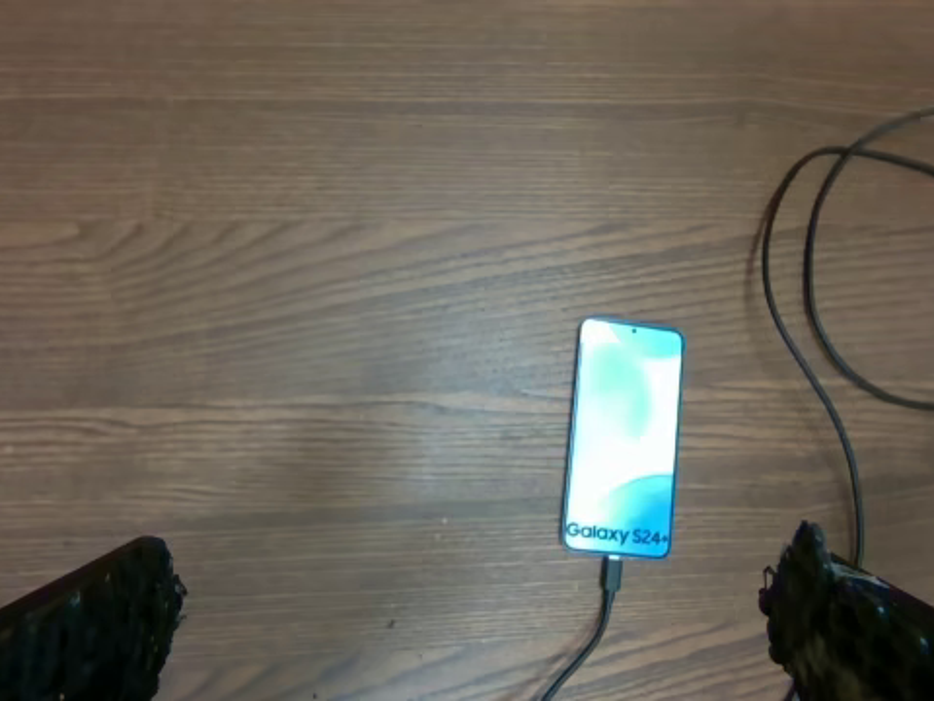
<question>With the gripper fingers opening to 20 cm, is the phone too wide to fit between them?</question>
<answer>No</answer>
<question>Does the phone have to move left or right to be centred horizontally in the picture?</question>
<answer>Left</answer>
